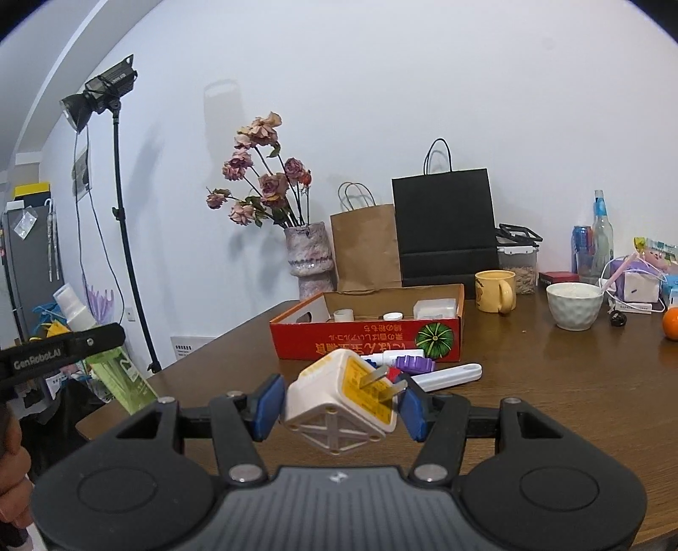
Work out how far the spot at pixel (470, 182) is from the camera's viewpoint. 68.7 cm
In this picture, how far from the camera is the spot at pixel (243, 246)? 112.5 cm
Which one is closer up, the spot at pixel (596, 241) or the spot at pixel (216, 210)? the spot at pixel (596, 241)
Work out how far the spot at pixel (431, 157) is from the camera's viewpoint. 79.8 cm
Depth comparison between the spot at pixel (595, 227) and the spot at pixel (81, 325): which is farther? the spot at pixel (595, 227)
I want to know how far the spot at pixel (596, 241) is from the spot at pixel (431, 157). 52.8 cm
